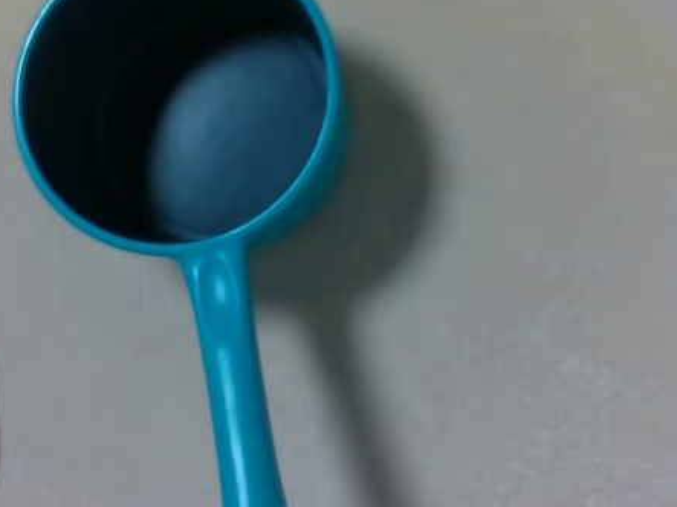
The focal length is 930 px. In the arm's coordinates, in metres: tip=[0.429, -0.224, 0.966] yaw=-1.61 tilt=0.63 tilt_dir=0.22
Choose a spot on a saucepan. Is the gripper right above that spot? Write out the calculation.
Saucepan: pixel (176, 86)
Spot straight below the gripper: (428, 351)
Offset right in the image ≈ -0.096 m
Offset up in the image ≈ 0.103 m
Image right, in the arm's axes = (cos(yaw), sin(yaw)) = (cos(-1.61), sin(-1.61)) = (-0.039, -0.999)
Image up, in the arm's axes = (-sin(yaw), cos(yaw)) = (0.999, -0.039)
Move = offset right · image right + offset up · image up = -0.096 · (-0.039, -0.999) + 0.103 · (0.999, -0.039) = (0.107, 0.092) m
Goal = tip + move = (0.429, -0.224) + (0.107, 0.092) = (0.536, -0.132) m
Distance to move = √(0.107² + 0.092²) = 0.141 m
Lined up (within 0.02 m)? 0.141 ≥ 0.02, so no
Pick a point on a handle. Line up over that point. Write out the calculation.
Handle: pixel (233, 384)
Spot straight below the gripper: (428, 351)
Offset right in the image ≈ -0.053 m
Offset up in the image ≈ -0.008 m
Image right, in the arm's axes = (cos(yaw), sin(yaw)) = (cos(-1.61), sin(-1.61)) = (-0.039, -0.999)
Image up, in the arm's axes = (-sin(yaw), cos(yaw)) = (0.999, -0.039)
Move = offset right · image right + offset up · image up = -0.053 · (-0.039, -0.999) + (-0.008) · (0.999, -0.039) = (-0.006, 0.053) m
Goal = tip + move = (0.429, -0.224) + (-0.006, 0.053) = (0.423, -0.171) m
Distance to move = √((-0.006)² + 0.053²) = 0.053 m
Lined up before moving (within 0.02 m)? 0.053 ≥ 0.02, so no
